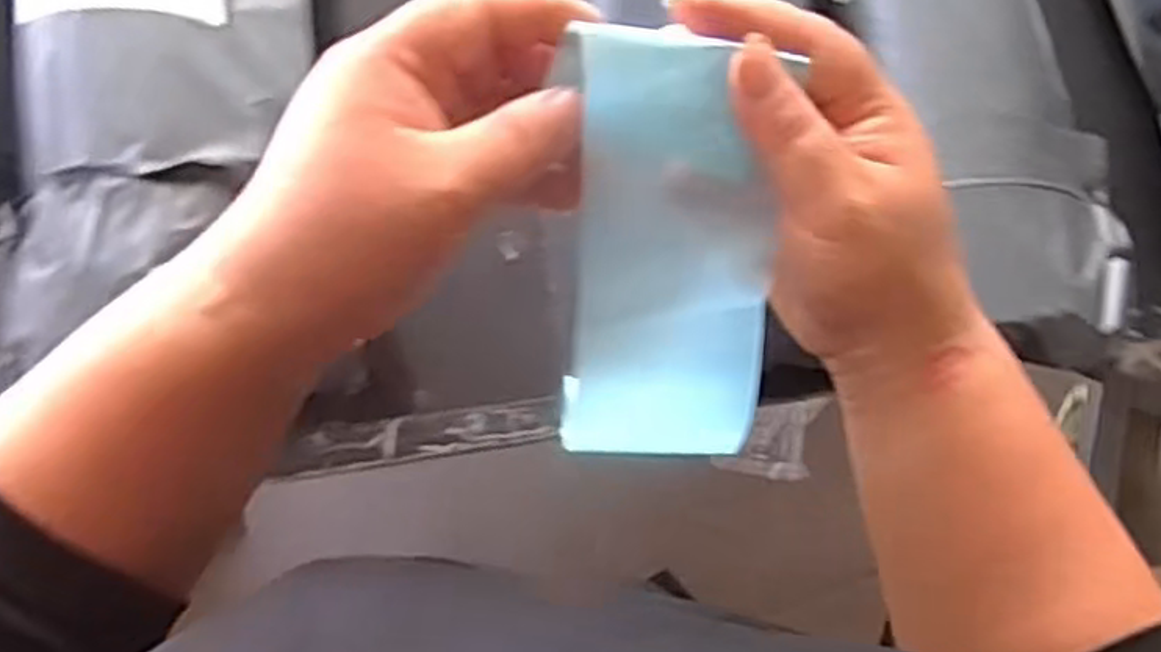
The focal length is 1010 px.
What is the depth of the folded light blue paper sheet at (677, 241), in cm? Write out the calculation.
Edge pixels: (666, 26), (669, 458)
Actual size ≈ 15.6 cm
Size in the image = √((669 - 666)² + (458 - 26)²) = 432 px
Distance = focal length · actual size / size in the image = 1010 · 15.6 / 432 = 36.5 cm
